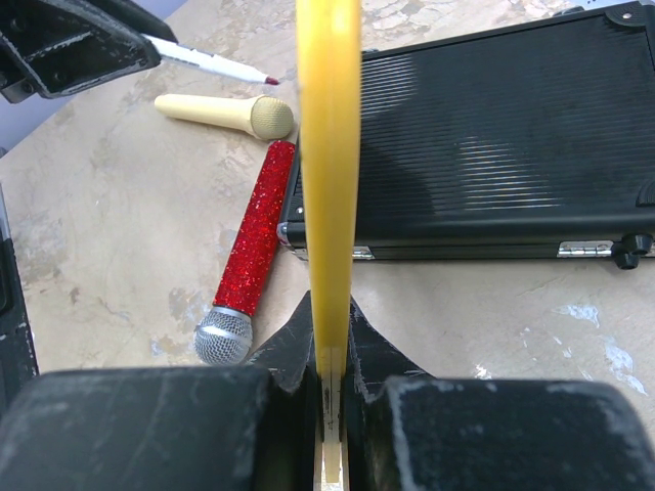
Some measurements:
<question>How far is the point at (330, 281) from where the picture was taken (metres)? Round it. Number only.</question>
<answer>0.07</answer>
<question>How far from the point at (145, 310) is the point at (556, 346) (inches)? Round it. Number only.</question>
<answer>15</answer>
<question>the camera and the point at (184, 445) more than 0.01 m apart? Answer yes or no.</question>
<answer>Yes.</answer>
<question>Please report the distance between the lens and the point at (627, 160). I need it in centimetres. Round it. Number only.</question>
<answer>26</answer>
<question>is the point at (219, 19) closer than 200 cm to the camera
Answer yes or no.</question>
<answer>Yes.</answer>
